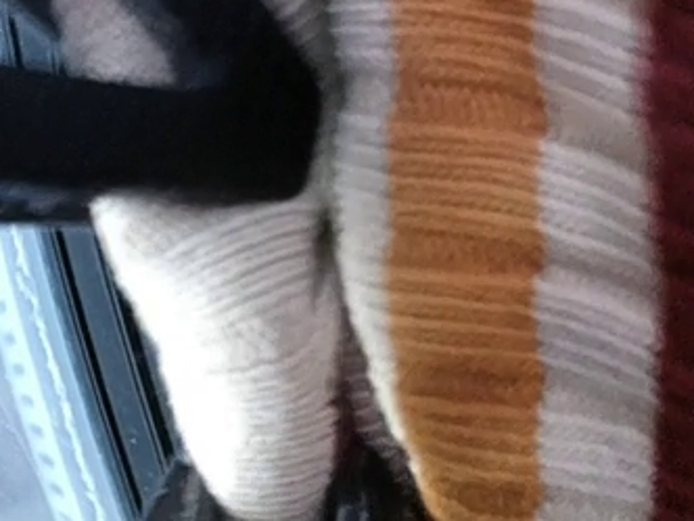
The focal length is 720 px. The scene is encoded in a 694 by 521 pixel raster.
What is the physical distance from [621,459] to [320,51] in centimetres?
4.8

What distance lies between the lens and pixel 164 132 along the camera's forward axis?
61mm

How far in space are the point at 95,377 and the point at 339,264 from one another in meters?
0.132

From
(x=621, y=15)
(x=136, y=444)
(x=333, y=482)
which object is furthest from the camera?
(x=136, y=444)

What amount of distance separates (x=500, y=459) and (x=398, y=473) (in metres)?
0.014

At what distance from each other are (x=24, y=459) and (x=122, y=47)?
22.9cm

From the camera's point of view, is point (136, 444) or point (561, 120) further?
point (136, 444)

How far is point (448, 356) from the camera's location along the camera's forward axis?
0.209 ft

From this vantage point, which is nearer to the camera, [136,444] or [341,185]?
[341,185]

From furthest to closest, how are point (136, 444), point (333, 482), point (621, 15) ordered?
point (136, 444) > point (333, 482) > point (621, 15)

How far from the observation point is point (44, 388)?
0.201 metres

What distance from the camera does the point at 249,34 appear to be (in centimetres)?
6.8

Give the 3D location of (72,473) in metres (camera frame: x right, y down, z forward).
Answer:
(-0.084, 0.067, 0.204)

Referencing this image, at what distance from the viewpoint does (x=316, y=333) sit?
6.9 cm

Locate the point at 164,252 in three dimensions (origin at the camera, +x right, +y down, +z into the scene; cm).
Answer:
(-1.7, -0.1, 6.6)

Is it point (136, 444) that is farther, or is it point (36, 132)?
point (136, 444)

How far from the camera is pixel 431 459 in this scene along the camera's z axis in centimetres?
6.8

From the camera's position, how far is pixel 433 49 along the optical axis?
6.1 cm

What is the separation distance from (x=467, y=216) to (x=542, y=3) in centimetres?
1.9

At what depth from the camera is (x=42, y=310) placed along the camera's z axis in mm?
187

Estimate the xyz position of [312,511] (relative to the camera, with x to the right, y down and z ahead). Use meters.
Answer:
(-0.003, 0.026, 0.072)

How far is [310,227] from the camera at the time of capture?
6.9cm

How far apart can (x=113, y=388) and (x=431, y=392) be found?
0.398ft
